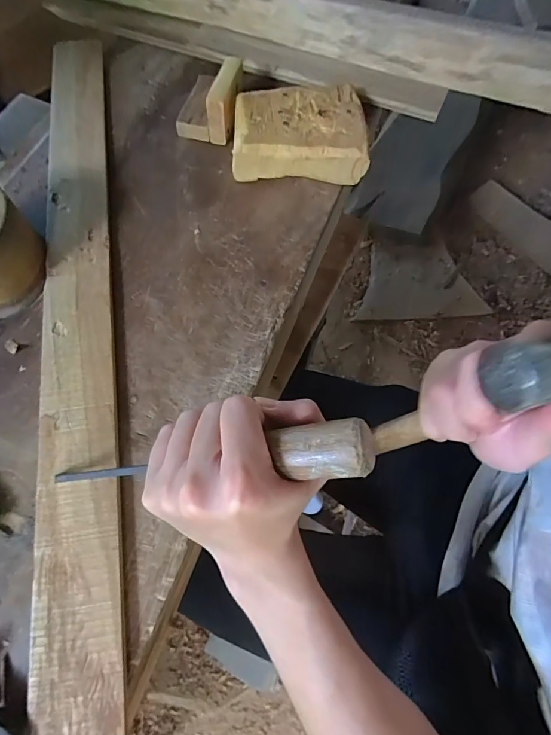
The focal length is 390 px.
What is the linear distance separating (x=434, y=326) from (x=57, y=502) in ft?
3.735

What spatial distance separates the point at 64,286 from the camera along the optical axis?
0.354 m

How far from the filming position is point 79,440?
302 millimetres

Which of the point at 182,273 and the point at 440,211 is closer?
the point at 182,273

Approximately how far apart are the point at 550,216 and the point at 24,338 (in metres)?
1.604

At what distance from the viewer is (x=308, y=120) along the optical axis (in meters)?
0.401

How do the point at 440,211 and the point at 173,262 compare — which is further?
the point at 440,211

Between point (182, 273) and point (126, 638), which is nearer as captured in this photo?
point (126, 638)

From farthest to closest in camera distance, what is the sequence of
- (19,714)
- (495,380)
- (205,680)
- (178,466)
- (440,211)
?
(440,211)
(205,680)
(19,714)
(178,466)
(495,380)

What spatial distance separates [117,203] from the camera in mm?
400

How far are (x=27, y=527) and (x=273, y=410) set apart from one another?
22.2cm

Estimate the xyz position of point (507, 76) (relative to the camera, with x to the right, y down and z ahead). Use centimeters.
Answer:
(24.0, -30.5, 44.0)

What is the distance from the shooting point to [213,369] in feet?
1.119

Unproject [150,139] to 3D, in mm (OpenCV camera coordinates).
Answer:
(-145, -261, 441)

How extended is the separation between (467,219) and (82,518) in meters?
1.433

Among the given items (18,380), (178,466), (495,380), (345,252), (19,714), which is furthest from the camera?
(345,252)

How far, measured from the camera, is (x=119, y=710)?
23.9 centimetres

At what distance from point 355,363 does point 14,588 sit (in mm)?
980

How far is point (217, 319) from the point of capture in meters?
0.359

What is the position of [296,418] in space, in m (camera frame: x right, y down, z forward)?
(0.010, 0.029, 0.218)

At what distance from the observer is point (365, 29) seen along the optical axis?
0.448 meters

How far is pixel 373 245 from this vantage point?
4.294 ft

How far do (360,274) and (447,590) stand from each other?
3.363ft
